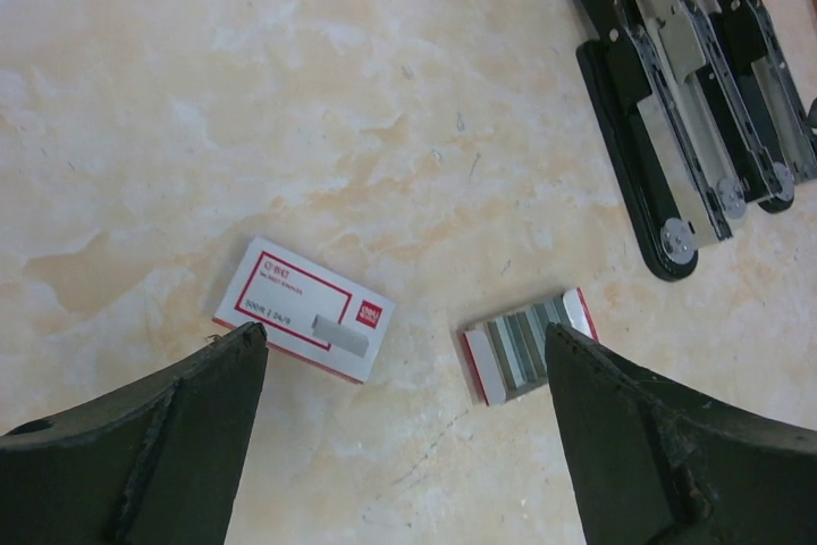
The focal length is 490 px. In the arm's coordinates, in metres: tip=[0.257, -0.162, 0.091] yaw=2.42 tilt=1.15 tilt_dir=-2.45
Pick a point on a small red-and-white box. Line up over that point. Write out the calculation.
Small red-and-white box: at (321, 315)
Going straight down, the gripper lands at: (352, 354)
Gap right in the picture ≈ -0.015 m
Gap up in the picture ≈ 0.015 m
Picture right, in the arm's axes = (cos(yaw), sin(yaw)) = (cos(2.42), sin(2.42)) = (-0.751, 0.661)
Picture up, in the arm's axes = (-sin(yaw), cos(yaw)) = (-0.661, -0.751)
Move = gap right × picture right + gap up × picture up = -0.015 × (-0.751, 0.661) + 0.015 × (-0.661, -0.751) = (0.001, -0.021) m
Goal = tip + move = (0.257, -0.162) + (0.001, -0.021) = (0.258, -0.183) m
Distance to move = √(0.001² + (-0.021)²) = 0.021 m
Lined up already (within 0.02 m)? 0.021 ≥ 0.02, so no
